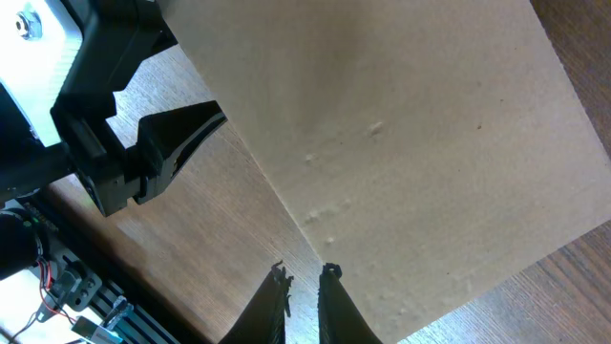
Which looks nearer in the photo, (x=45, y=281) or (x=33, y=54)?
(x=33, y=54)

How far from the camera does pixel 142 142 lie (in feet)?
0.498

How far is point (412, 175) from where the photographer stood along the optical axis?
138 millimetres

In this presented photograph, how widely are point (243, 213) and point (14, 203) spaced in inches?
9.95

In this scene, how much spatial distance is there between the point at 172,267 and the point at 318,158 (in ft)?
0.905

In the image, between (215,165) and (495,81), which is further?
(215,165)

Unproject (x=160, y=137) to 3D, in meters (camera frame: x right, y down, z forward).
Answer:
(-0.069, -0.016, 0.150)

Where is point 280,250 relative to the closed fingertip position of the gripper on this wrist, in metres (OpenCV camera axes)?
(-0.022, 0.043, 0.209)

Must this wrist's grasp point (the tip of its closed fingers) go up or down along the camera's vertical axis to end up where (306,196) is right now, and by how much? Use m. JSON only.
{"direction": "up", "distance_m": 0.024}

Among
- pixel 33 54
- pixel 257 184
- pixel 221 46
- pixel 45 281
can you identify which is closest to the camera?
pixel 33 54

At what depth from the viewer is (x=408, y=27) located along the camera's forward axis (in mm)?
132

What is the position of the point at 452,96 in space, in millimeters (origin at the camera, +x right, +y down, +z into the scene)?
(65, -32, 135)

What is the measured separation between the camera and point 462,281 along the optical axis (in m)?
0.143

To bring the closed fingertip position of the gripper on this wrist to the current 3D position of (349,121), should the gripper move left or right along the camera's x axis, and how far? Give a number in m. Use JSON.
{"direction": "right", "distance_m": 0.021}

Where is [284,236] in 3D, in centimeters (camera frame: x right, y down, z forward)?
(-1.7, 6.3, 29.9)

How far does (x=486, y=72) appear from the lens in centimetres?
13.4

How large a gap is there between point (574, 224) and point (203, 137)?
20.2cm

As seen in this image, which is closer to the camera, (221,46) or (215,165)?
(221,46)

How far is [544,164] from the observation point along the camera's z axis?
0.453 ft

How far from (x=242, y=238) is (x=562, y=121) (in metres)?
0.263

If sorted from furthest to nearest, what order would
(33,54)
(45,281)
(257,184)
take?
(45,281), (257,184), (33,54)

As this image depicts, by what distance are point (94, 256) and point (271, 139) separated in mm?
323

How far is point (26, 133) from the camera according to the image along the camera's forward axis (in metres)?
0.130

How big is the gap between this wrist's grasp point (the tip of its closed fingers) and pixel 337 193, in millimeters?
53

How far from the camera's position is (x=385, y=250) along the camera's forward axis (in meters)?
0.142

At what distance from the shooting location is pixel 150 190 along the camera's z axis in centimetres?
17.1

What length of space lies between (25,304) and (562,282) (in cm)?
60.4
